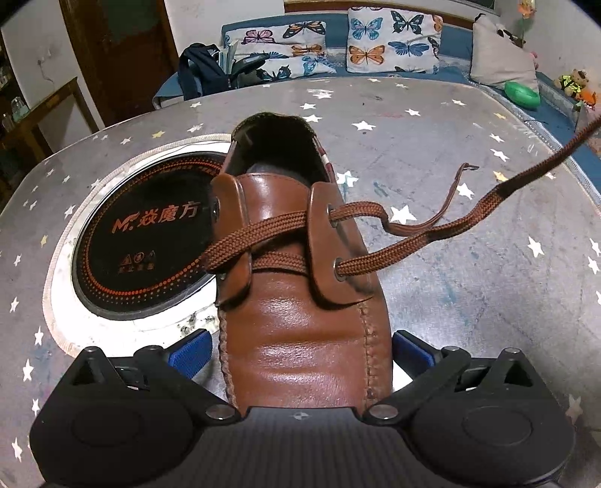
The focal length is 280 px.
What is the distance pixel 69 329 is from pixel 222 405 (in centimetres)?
23.8

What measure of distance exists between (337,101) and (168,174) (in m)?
0.264

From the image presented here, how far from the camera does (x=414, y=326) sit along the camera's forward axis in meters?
0.172

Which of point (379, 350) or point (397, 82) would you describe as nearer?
point (379, 350)

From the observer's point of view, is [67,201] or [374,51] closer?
[67,201]

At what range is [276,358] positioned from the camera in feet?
0.359

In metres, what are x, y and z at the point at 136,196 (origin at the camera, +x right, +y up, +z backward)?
(-0.201, 0.083, -0.290)

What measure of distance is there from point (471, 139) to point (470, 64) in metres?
1.797

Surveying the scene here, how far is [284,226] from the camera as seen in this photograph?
114mm

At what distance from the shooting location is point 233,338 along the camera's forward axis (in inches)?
4.52

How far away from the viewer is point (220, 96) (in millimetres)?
430

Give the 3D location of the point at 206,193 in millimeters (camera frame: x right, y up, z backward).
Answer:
(-99, 74, -273)

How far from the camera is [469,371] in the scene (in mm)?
78

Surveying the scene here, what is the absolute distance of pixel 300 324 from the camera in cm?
11.2

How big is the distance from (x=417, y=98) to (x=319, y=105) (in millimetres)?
173

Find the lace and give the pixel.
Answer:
[489, 198]

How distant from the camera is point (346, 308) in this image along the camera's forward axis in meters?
0.119

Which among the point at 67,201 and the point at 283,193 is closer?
the point at 283,193
